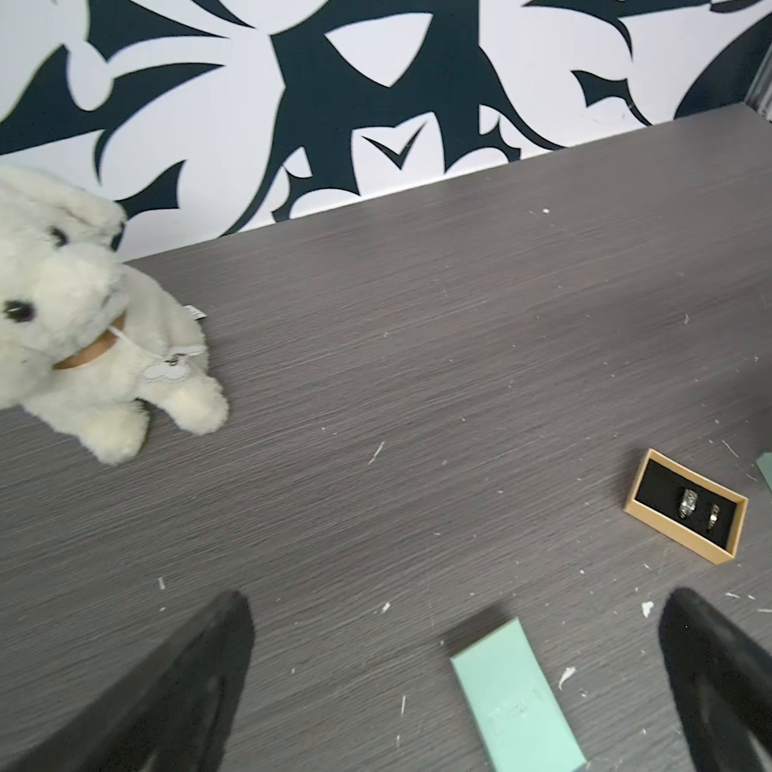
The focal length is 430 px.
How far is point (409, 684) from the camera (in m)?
0.30
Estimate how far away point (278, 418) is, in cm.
41.0
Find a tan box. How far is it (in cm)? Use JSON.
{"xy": [678, 531], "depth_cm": 32.8}
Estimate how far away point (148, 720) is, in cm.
6.6
